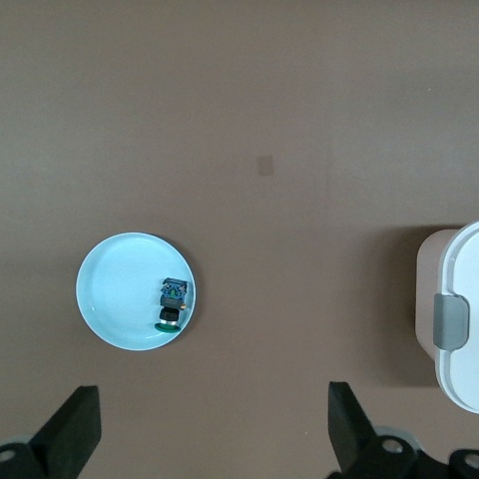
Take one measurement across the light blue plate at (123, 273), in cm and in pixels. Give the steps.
Physical size: about 18.2 cm
Edges: (135, 233), (135, 349)
Size in the image = 349 - 233 = 116 px
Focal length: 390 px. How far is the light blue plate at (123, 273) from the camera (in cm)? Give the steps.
Distance from the camera = focal length * physical size / size in the image = 390 * 18.2 / 116 = 61.2 cm
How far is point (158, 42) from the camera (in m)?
0.569
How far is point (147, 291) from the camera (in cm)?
60.6
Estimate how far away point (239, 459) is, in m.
0.633
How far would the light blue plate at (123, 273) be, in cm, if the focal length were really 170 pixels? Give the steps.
Distance from the camera = focal length * physical size / size in the image = 170 * 18.2 / 116 = 26.7 cm
